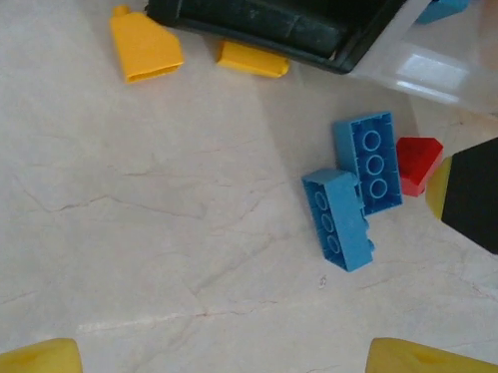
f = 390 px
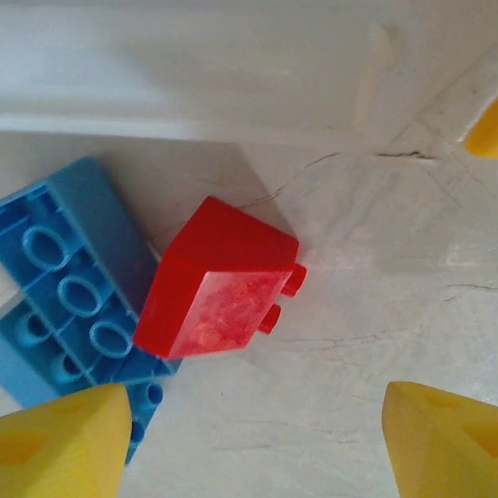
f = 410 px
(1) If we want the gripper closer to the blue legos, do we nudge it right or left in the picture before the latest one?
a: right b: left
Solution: a: right
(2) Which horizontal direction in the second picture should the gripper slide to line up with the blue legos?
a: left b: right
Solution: a: left
